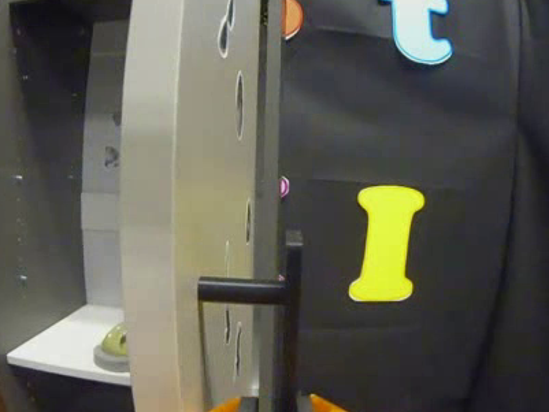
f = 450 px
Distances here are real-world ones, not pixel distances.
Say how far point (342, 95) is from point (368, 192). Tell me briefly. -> About 0.128 metres.
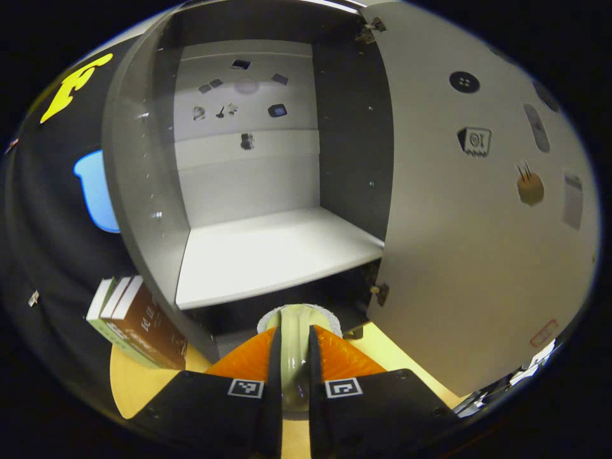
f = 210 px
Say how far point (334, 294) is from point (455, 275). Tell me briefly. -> About 0.328 metres.
